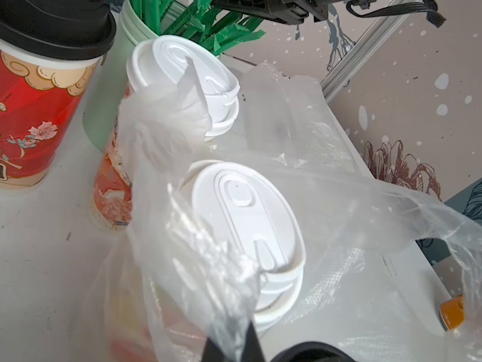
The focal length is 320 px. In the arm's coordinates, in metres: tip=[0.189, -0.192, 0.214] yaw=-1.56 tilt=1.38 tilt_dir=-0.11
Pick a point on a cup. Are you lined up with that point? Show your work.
Cup: at (41, 21)
Spot straight below the gripper: below the image
Gap right in the image ≈ -0.108 m
Gap up in the image ≈ 0.136 m
Image right, in the arm's axes = (cos(yaw), sin(yaw)) = (cos(-1.56), sin(-1.56)) = (0.011, -1.000)
Image up, in the arm's axes = (-sin(yaw), cos(yaw)) = (1.000, 0.011)
Move = gap right * image right + gap up * image up = -0.108 * (0.011, -1.000) + 0.136 * (1.000, 0.011) = (0.135, 0.109) m
Goal = tip + move = (0.189, -0.192) + (0.135, 0.109) = (0.324, -0.083) m
Distance to move = sqrt(0.135^2 + 0.109^2) = 0.174 m
Lined up (within 0.02 m)? 0.174 >= 0.02, so no
